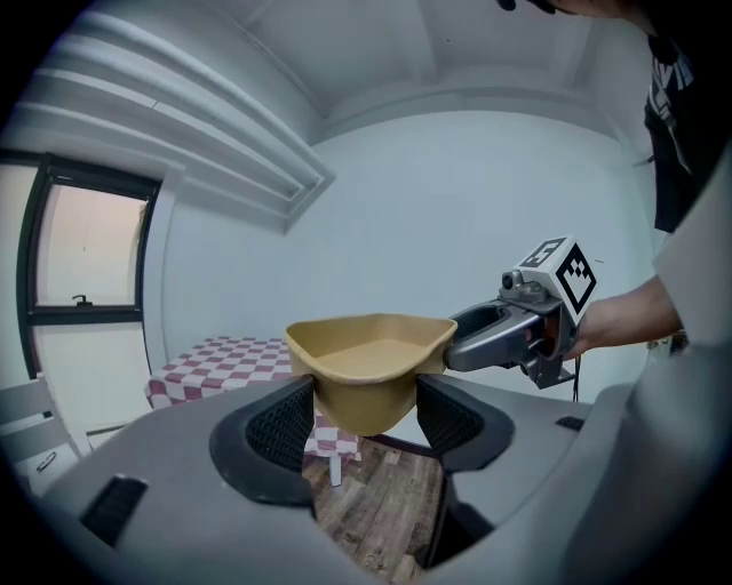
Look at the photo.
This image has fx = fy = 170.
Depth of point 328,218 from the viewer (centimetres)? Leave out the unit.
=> 126.0
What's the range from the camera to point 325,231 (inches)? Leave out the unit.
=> 49.9
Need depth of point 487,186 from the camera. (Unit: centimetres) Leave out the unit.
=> 79.7
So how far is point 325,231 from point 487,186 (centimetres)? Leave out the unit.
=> 114.0
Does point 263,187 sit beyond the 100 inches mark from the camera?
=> Nope.
